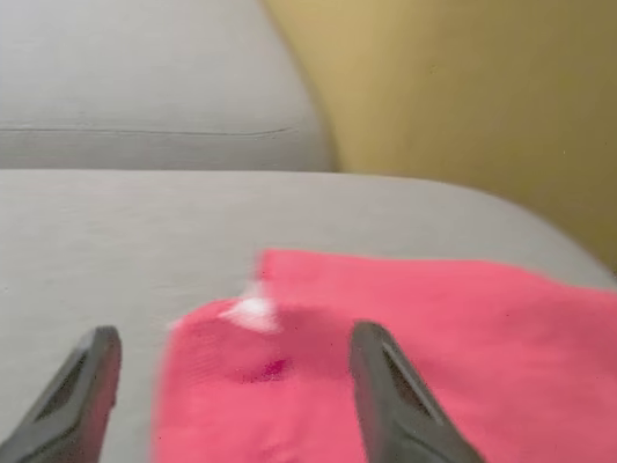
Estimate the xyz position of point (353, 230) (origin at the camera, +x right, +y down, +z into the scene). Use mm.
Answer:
(24, 0, 327)

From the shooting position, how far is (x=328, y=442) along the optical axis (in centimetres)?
18.2

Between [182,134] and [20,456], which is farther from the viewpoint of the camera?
[182,134]

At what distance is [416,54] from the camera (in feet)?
1.57

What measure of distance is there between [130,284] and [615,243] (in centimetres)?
51.3

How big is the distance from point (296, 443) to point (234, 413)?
0.078ft

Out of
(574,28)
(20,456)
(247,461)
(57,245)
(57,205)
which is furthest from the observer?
(574,28)

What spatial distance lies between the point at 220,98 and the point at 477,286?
0.38 m

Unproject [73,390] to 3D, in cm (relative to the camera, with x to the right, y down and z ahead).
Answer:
(-3.8, 2.5, 8.6)

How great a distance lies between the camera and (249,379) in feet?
0.66

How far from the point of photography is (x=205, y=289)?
0.835 feet

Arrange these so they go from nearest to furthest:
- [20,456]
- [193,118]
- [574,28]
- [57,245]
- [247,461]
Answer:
[20,456] < [247,461] < [57,245] < [574,28] < [193,118]

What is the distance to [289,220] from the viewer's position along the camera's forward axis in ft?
1.06

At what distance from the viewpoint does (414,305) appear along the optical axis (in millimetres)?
203

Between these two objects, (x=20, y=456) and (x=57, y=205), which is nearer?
(x=20, y=456)

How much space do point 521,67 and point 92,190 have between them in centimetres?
33.5

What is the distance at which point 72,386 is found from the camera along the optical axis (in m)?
0.09

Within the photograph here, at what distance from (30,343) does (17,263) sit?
0.06 m

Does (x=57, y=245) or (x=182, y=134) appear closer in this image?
(x=57, y=245)

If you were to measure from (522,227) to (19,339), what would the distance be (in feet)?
1.02

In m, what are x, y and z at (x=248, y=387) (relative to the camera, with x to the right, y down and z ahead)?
(-0.021, 0.055, 0.198)

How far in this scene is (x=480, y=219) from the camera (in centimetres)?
38.1

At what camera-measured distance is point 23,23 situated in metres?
0.56
